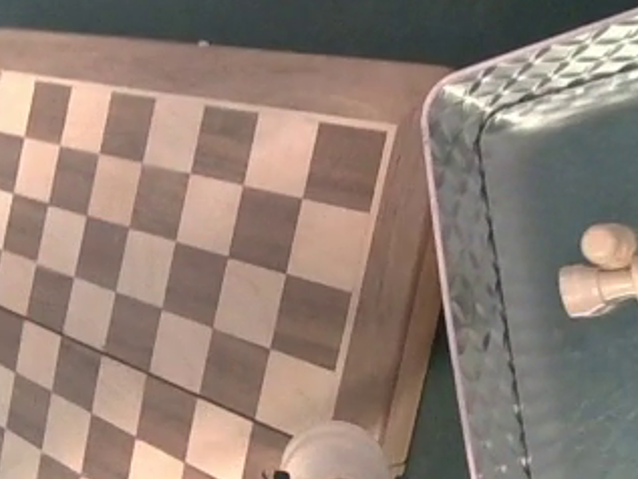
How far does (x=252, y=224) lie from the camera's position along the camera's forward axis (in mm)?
318

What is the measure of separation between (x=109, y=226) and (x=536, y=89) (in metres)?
0.203

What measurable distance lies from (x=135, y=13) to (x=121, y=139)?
7.8 cm

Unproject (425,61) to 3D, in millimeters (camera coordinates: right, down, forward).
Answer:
(41, -69, 306)

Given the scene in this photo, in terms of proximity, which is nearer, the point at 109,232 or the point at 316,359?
the point at 316,359

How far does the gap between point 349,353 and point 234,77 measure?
0.127 meters

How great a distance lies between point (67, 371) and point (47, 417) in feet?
0.090

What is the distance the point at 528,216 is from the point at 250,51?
0.440 ft

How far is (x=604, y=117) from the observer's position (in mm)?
263

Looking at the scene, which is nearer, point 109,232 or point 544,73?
point 544,73

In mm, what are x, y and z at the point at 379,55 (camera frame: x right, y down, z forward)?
(24, -74, 318)

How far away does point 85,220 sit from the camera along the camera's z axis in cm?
37.6

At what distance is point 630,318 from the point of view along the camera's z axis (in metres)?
0.253

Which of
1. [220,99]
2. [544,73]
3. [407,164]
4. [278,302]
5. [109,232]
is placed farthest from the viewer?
[109,232]

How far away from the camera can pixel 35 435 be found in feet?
1.261

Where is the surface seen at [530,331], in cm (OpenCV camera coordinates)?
(7.3, 3.2, 27.1)

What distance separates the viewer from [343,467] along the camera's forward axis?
108 mm

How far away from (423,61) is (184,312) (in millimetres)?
143

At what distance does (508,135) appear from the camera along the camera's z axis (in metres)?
0.282

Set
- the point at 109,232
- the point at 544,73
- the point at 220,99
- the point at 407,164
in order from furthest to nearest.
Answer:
the point at 109,232, the point at 220,99, the point at 407,164, the point at 544,73

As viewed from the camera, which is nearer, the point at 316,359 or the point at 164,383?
the point at 316,359

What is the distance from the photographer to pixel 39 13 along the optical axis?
1.478 ft

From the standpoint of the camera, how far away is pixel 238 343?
1.037 feet
